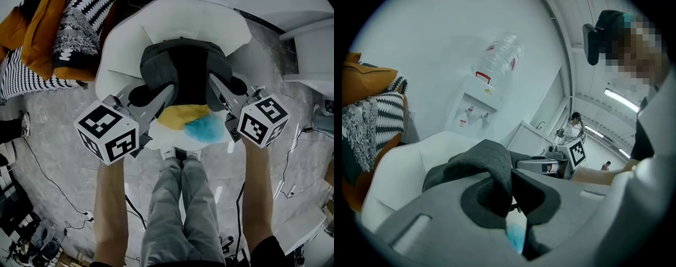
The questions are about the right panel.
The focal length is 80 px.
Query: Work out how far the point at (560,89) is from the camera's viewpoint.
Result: 2.035 m
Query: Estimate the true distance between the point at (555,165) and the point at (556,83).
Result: 2.399 m
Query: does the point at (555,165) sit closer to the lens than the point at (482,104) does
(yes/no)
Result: yes
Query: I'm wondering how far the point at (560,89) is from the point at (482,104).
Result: 2.648 m
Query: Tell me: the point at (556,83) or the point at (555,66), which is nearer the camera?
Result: the point at (555,66)
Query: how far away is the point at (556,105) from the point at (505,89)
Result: 2.305 m
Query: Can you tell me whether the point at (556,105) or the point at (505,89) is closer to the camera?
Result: the point at (505,89)
